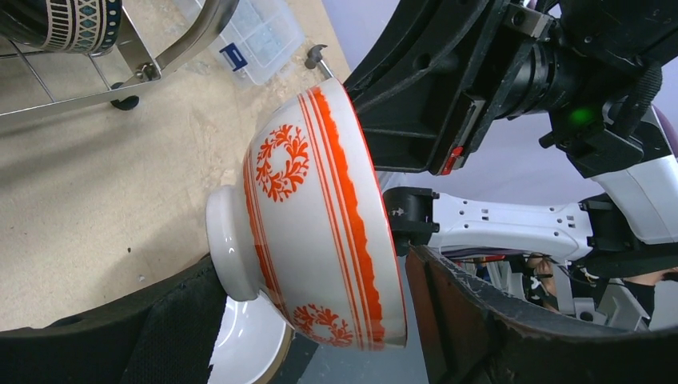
estimated depth of the bowl seen at (302, 248) (mm) = 106
